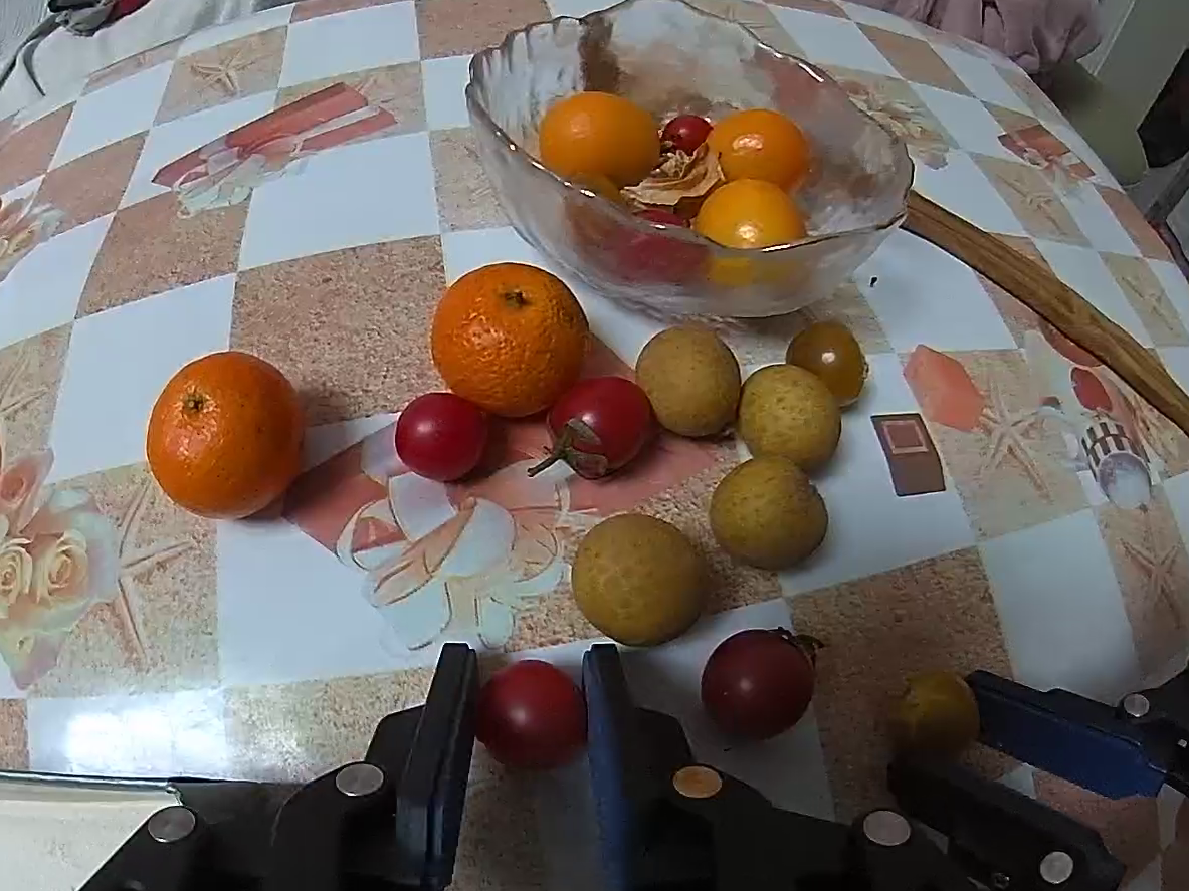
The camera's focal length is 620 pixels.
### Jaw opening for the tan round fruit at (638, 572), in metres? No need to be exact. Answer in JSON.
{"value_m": 0.03}

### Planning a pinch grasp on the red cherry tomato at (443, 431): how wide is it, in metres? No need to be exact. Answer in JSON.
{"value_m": 0.02}

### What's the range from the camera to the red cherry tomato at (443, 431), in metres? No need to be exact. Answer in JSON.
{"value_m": 0.13}

